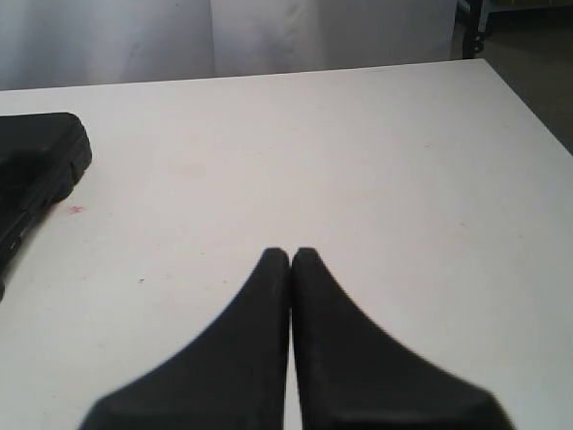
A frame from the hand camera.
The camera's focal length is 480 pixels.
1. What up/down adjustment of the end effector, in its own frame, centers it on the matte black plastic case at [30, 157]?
down: 6.1 centimetres
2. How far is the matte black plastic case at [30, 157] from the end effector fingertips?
approximately 39.1 centimetres
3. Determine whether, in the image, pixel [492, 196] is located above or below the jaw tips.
above
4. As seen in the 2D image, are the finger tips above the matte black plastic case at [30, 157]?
no
